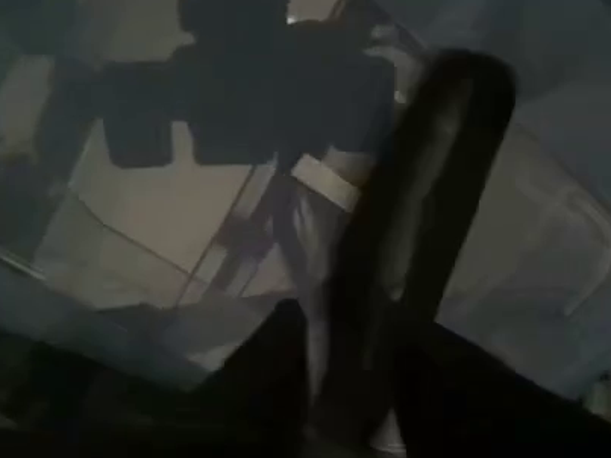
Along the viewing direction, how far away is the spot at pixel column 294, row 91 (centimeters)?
Its depth is about 16.1 centimeters.

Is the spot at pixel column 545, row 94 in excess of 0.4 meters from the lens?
No.

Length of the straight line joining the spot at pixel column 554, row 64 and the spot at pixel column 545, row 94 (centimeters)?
About 1.0 centimeters.

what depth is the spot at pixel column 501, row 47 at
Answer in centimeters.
It's 16.4 centimeters away.

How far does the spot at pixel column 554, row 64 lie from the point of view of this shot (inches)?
Its depth is about 6.6 inches.

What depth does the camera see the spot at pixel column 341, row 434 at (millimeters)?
It's 211 millimeters away.

